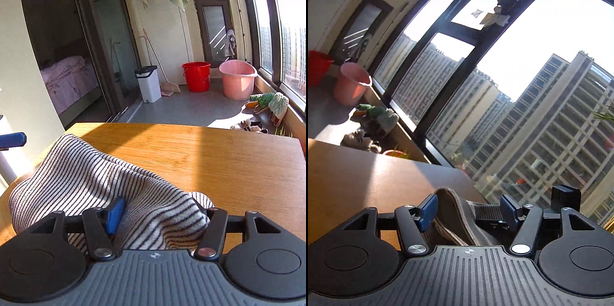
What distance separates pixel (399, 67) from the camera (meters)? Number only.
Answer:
1.67
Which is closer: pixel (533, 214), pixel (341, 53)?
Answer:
pixel (533, 214)
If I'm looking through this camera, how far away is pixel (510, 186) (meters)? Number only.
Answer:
1.12
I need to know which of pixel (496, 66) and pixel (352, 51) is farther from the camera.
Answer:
pixel (352, 51)
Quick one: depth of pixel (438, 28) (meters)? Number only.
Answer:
1.43
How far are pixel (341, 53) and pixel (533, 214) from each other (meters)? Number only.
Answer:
2.36
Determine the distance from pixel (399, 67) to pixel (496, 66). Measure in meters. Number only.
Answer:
1.11
